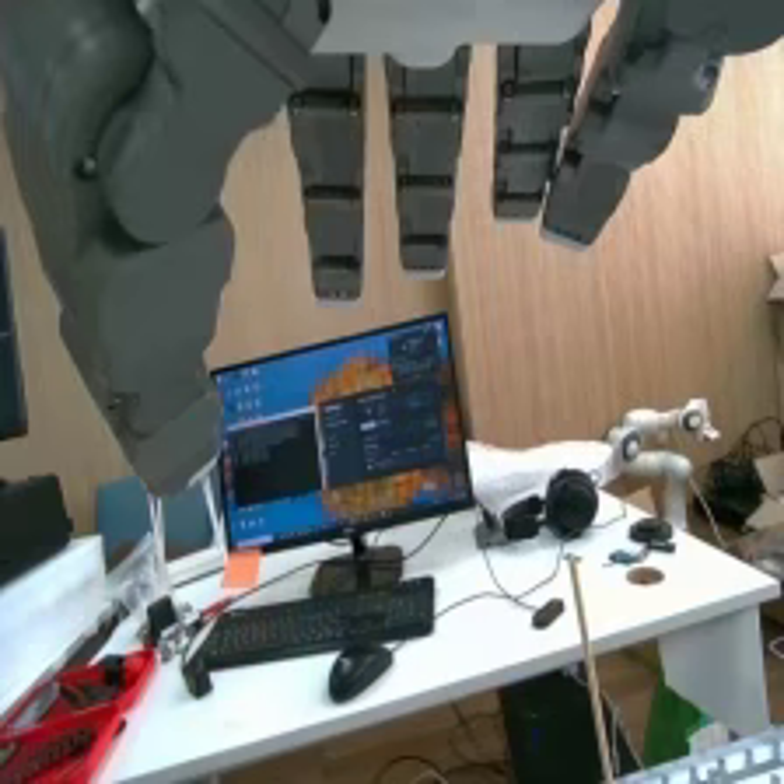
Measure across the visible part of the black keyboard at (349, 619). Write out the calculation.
True size ≈ 41.8 cm
Edges: (205, 645), (433, 605)
Size in the image = √((433 - 205)² + (645 - 605)²) = 231 px
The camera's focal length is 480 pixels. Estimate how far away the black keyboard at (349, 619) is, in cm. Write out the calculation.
Distance from the camera = focal length · true size / size in the image = 480 · 41.8 / 231 = 86.9 cm
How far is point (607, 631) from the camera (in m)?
0.700
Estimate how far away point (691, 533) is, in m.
2.686
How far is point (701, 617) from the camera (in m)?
0.705
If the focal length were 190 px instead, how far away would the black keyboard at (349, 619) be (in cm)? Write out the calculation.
Distance from the camera = focal length · true size / size in the image = 190 · 41.8 / 231 = 34.4 cm
